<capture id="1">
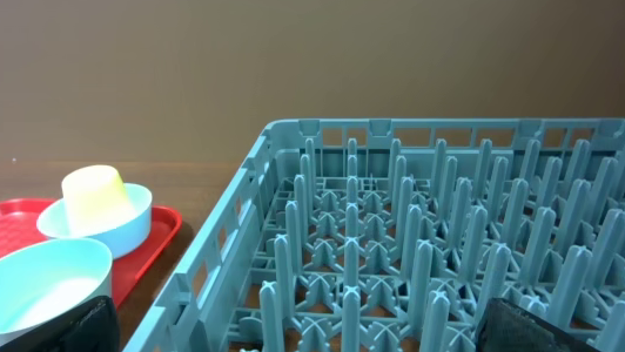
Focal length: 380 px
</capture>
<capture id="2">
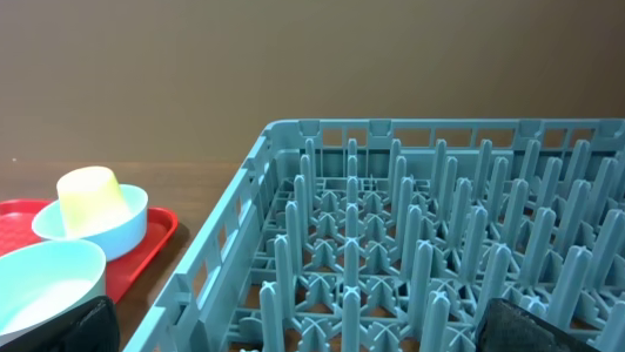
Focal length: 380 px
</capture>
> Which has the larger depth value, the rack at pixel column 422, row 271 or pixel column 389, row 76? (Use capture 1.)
Pixel column 389, row 76
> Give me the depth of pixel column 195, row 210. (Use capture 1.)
49.4 cm
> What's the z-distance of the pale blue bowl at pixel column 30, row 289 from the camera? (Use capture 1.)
34.3 cm
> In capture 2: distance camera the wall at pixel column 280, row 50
55.0 cm
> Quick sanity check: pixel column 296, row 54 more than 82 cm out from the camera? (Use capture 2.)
No
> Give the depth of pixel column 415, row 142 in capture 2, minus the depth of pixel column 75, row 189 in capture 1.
12.9 cm
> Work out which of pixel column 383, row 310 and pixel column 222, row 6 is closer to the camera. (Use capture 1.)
Pixel column 383, row 310
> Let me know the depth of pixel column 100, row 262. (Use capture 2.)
33.3 cm
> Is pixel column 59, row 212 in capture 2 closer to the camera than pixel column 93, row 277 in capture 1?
No
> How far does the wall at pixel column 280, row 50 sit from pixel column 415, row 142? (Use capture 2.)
23.3 cm
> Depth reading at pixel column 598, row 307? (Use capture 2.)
32.0 cm
